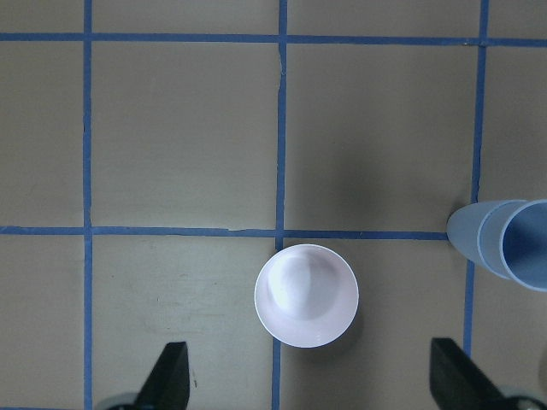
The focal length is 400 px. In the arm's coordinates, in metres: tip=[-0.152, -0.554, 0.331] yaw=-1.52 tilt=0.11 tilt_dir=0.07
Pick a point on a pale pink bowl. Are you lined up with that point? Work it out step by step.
Pale pink bowl: pixel (306, 295)
Where the gripper would land: (289, 255)
Error right in the image ≈ 0.019 m
Error up in the image ≈ -0.052 m
Image right, in the arm's axes = (cos(yaw), sin(yaw)) = (cos(-1.52), sin(-1.52)) = (0.051, -0.999)
Image up, in the arm's axes = (-sin(yaw), cos(yaw)) = (0.999, 0.051)
Move = error right × image right + error up × image up = 0.019 × (0.051, -0.999) + (-0.052) × (0.999, 0.051) = (-0.051, -0.022) m
New position = tip + move = (-0.152, -0.554) + (-0.051, -0.022) = (-0.203, -0.576) m
Length of the move = √((-0.051)² + (-0.022)²) = 0.056 m
Lined up (within 0.02 m)? 0.056 ≥ 0.02, so no
